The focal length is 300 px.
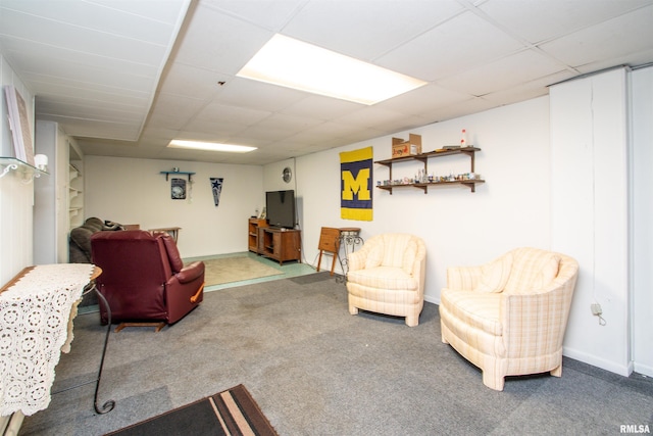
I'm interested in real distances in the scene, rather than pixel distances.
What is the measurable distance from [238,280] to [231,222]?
2.90 m

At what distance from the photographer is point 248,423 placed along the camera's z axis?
1805mm

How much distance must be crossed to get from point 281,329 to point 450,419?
1.80 metres

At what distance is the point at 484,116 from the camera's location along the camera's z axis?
3332mm

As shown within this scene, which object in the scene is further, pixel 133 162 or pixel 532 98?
pixel 133 162

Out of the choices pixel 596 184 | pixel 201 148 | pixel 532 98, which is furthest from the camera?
pixel 201 148

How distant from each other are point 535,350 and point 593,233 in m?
1.07

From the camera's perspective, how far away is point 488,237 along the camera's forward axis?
3330mm

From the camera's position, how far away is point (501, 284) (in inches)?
110

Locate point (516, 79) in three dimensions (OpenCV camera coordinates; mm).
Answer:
(1557, -1135, 2475)

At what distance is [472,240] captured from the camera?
11.4ft

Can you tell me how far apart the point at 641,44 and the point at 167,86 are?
3428 millimetres

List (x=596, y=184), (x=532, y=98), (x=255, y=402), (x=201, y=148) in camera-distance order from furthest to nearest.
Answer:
1. (x=201, y=148)
2. (x=532, y=98)
3. (x=596, y=184)
4. (x=255, y=402)

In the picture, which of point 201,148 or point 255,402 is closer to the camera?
point 255,402

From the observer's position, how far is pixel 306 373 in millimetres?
2340

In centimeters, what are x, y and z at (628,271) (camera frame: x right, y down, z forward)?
(227, 40, 228)

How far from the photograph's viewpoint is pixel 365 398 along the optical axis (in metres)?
2.02

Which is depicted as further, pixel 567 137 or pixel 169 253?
pixel 169 253

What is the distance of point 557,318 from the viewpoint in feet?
7.10

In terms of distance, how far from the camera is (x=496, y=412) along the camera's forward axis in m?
1.89

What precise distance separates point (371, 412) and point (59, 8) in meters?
2.71

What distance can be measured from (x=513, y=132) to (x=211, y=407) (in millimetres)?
3566

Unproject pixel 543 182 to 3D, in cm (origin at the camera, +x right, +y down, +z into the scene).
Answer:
(206, -34, 288)
